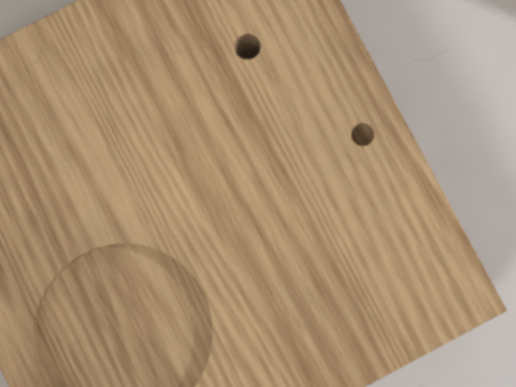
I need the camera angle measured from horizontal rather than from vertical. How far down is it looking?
approx. 84°
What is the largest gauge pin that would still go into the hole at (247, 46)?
approx. 0.3 inches
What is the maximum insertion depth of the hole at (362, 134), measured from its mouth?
approx. 0.3 inches
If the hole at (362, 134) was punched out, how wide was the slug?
approx. 0.3 inches
